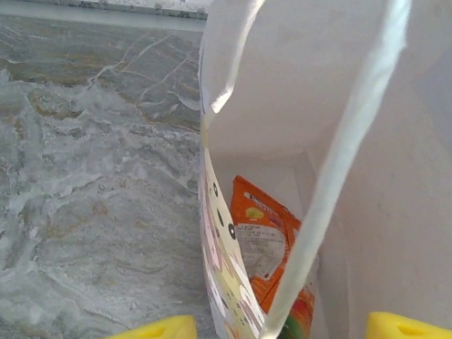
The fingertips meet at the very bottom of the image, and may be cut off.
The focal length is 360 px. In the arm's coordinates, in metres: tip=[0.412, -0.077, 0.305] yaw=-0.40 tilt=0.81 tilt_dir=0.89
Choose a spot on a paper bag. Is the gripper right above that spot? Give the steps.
Paper bag: at (443, 238)
Where the gripper would land: (199, 322)
Gap right in the picture ≈ 0.145 m
Gap up in the picture ≈ 0.056 m
Picture right, in the arm's axes = (cos(yaw), sin(yaw)) = (cos(-0.40), sin(-0.40)) = (0.921, -0.389)
Picture up, in the arm's axes = (-sin(yaw), cos(yaw)) = (0.389, 0.921)
Move = gap right × picture right + gap up × picture up = 0.145 × (0.921, -0.389) + 0.056 × (0.389, 0.921) = (0.155, -0.005) m
Target = tip + move = (0.412, -0.077) + (0.155, -0.005) = (0.567, -0.082) m
Distance to move = √(0.155² + (-0.005)²) = 0.155 m
Lined up (within 0.02 m)? 0.155 ≥ 0.02, so no
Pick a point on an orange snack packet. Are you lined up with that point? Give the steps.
Orange snack packet: at (266, 227)
Where the gripper would land: (199, 322)
Gap right in the picture ≈ 0.054 m
Gap up in the picture ≈ 0.088 m
Picture right, in the arm's axes = (cos(yaw), sin(yaw)) = (cos(-0.40), sin(-0.40)) = (0.921, -0.389)
Picture up, in the arm's axes = (-sin(yaw), cos(yaw)) = (0.389, 0.921)
Move = gap right × picture right + gap up × picture up = 0.054 × (0.921, -0.389) + 0.088 × (0.389, 0.921) = (0.084, 0.060) m
Target = tip + move = (0.412, -0.077) + (0.084, 0.060) = (0.496, -0.017) m
Distance to move = √(0.084² + 0.060²) = 0.103 m
Lined up (within 0.02 m)? 0.103 ≥ 0.02, so no
